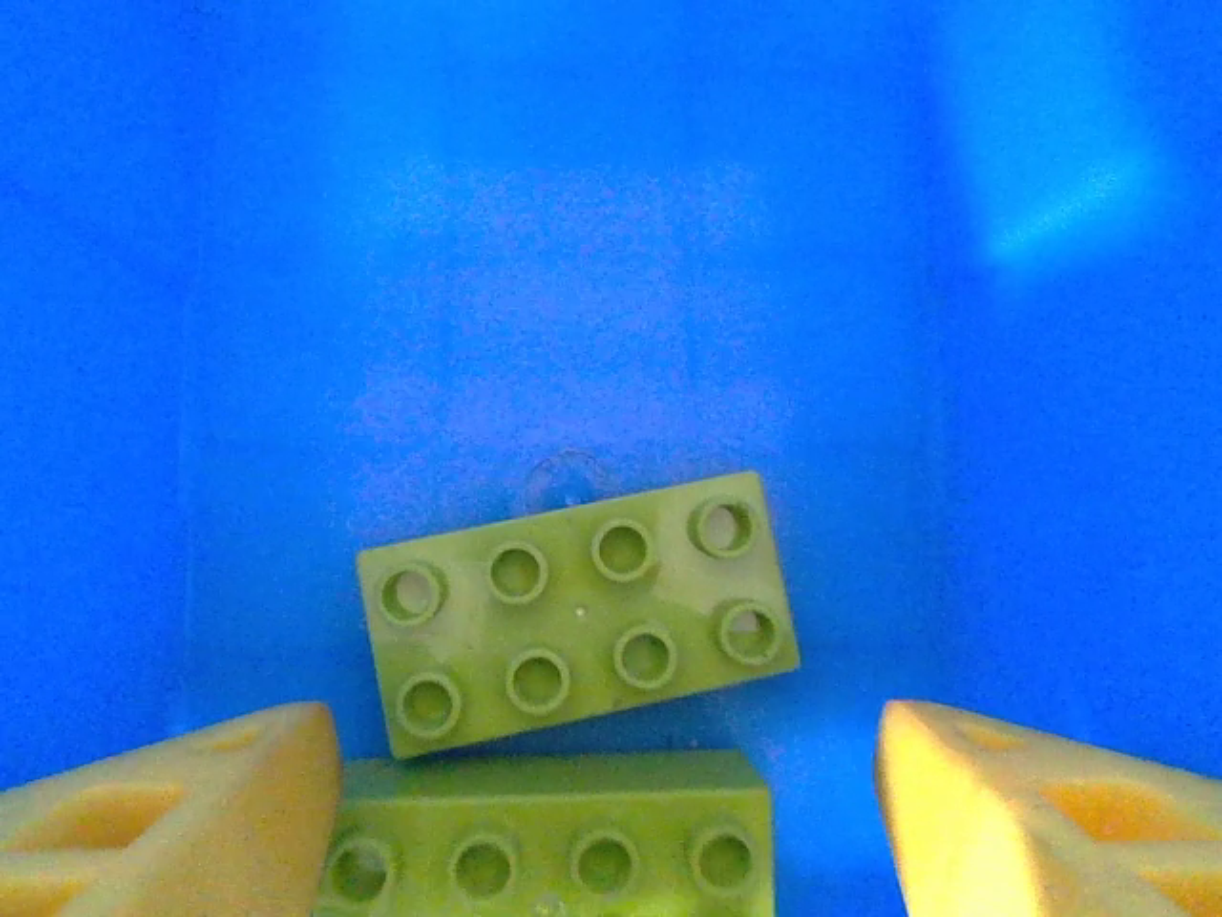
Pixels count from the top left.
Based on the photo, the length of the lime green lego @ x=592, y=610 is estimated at 2.3 inches.
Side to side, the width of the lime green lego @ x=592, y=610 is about 1.1 inches.
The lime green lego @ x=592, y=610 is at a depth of 4.2 inches.
